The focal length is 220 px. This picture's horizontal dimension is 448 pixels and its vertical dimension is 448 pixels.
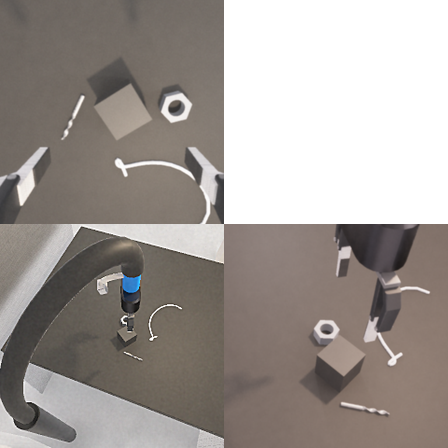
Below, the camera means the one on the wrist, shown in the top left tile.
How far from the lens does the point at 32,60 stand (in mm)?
325

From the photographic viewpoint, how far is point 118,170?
367mm

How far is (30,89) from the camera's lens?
13.21 inches

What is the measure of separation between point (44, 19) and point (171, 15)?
16.9cm

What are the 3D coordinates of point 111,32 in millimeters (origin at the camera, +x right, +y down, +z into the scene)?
(0, -108, 313)

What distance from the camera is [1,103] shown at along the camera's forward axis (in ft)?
1.122

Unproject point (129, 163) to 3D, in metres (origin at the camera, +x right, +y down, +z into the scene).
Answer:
(0.029, 0.086, 0.364)

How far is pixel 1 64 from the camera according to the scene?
32.8 cm

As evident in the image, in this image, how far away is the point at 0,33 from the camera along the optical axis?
31.7cm

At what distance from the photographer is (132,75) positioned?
12.89 inches

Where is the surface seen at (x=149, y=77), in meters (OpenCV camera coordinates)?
(0.055, -0.049, 0.328)

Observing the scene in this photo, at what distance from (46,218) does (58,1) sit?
35.0 centimetres

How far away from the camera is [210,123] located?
0.343m

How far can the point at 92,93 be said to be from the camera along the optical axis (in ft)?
1.100
